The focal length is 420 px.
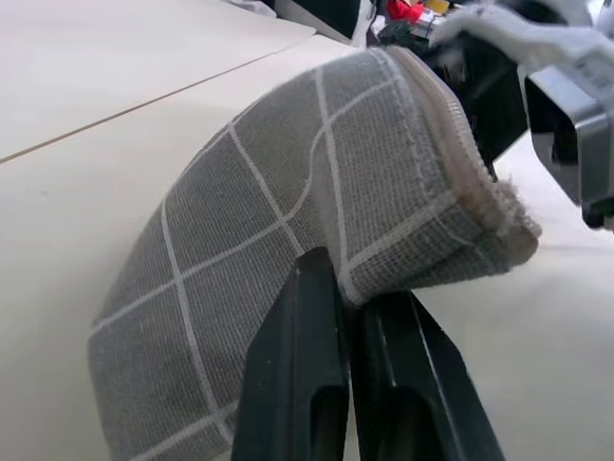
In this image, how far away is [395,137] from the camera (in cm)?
7.7

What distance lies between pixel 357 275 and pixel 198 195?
0.074 meters

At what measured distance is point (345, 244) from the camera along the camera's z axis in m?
0.074

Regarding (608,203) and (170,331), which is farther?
(608,203)

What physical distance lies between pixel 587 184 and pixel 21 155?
0.895 ft

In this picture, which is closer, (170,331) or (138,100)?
(170,331)

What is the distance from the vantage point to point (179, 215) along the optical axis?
0.420ft

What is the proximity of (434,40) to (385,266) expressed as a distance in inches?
6.01

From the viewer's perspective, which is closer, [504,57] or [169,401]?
[169,401]

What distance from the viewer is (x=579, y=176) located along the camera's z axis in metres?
0.129

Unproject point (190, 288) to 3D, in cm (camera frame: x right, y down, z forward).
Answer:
(-3.1, 1.5, 11.2)

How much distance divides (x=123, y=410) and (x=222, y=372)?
0.029 metres

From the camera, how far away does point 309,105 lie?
0.363 feet

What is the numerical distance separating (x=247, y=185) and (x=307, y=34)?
589 millimetres

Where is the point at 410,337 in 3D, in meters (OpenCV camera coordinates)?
(0.015, 0.016, 0.062)

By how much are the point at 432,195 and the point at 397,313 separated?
0.064ft

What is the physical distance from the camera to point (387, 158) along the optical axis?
7.6cm

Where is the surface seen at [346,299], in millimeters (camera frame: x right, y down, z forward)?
(7, 12, 71)

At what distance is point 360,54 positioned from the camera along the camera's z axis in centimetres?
10.2

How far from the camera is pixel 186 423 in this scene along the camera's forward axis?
0.305 ft

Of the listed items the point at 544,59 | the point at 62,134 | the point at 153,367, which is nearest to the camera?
the point at 153,367

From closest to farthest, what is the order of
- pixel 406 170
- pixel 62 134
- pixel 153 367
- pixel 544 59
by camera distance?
pixel 406 170 → pixel 153 367 → pixel 544 59 → pixel 62 134

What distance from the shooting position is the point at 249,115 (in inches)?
5.21
